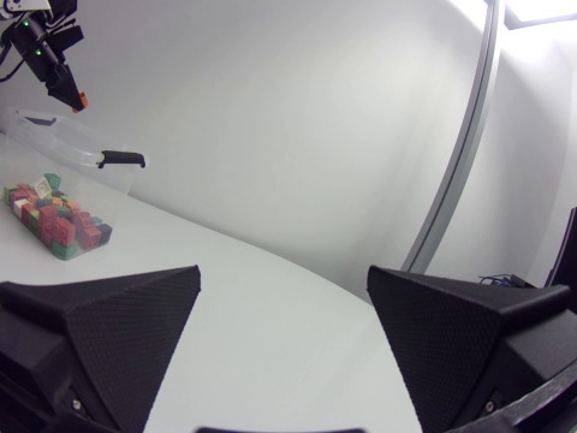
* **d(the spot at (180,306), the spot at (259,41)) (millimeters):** 804
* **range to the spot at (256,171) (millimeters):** 781
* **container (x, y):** (57,142)
